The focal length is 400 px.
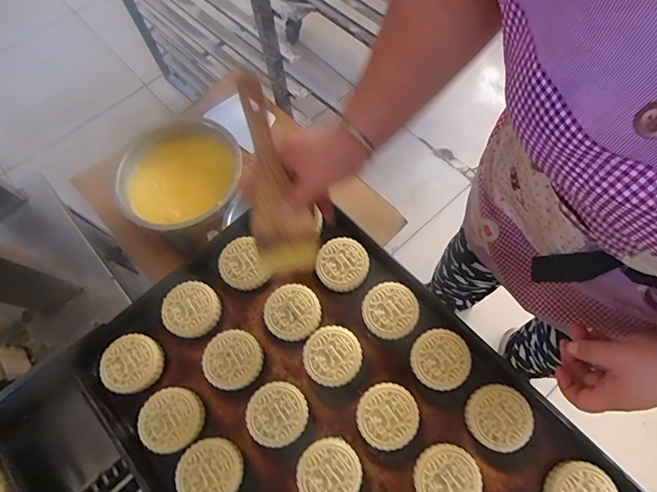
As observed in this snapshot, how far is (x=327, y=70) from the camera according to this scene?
5.921ft

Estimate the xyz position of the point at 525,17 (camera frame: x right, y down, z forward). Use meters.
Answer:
(0.118, -0.137, 0.235)

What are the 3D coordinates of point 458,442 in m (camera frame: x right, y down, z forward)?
(0.155, 0.234, 0.472)

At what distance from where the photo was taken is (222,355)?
20.17 inches

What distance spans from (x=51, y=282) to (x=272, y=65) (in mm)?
551

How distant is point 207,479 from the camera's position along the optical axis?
0.462m

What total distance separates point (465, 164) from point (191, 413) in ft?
4.078

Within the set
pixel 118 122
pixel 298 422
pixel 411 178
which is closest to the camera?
pixel 298 422

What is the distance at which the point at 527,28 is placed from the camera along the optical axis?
0.236m

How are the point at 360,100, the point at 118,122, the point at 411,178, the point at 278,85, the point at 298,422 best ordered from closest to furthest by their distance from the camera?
the point at 360,100
the point at 298,422
the point at 278,85
the point at 411,178
the point at 118,122

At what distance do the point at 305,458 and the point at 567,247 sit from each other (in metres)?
0.374

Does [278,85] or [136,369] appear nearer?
[136,369]

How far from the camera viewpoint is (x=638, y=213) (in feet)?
0.715

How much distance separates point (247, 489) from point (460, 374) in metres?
0.285

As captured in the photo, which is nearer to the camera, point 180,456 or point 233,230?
point 180,456

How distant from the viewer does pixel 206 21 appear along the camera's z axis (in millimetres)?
994

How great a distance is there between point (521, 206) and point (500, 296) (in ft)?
2.383

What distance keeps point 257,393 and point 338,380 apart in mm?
99

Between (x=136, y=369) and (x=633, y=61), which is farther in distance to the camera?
(x=136, y=369)

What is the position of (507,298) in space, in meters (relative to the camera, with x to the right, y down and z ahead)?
(0.518, 0.151, 1.137)

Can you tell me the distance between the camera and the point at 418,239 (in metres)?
1.323

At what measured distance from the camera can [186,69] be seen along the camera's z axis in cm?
145.0

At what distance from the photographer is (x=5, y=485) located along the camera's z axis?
492 millimetres
